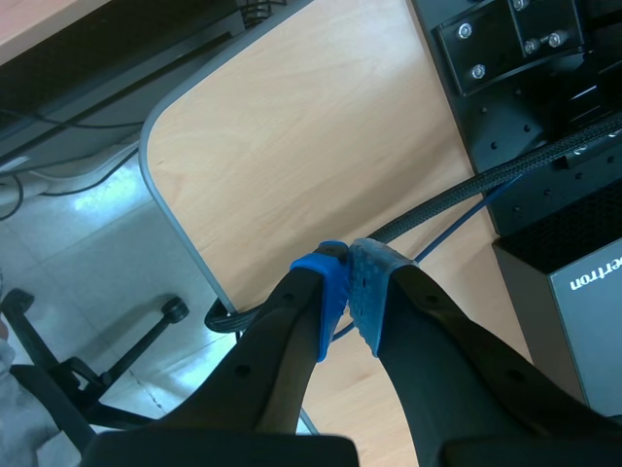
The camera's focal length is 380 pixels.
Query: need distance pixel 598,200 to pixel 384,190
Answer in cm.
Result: 17.9 cm.
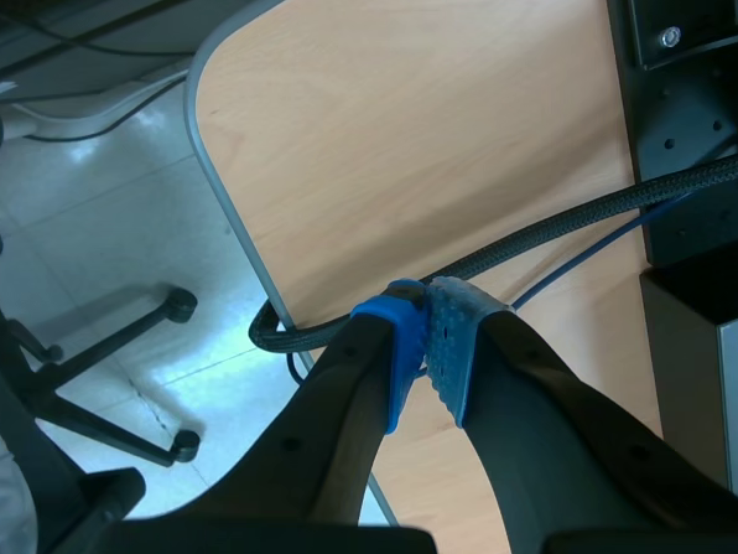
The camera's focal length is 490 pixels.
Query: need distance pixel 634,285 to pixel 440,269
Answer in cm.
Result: 14.6 cm.
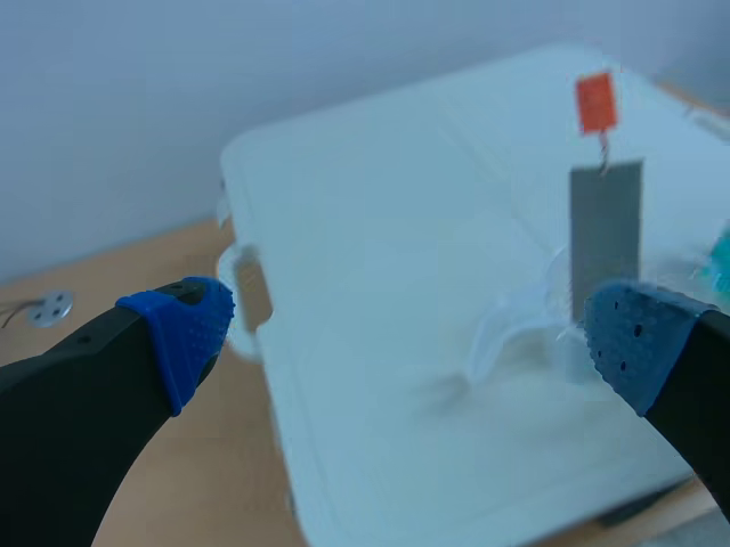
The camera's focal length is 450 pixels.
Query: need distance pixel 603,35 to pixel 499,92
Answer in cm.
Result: 41.2 cm.
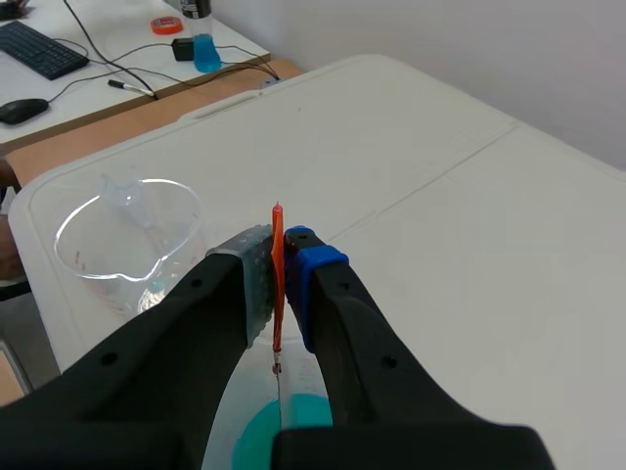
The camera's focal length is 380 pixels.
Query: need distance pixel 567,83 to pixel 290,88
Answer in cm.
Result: 39.5 cm.
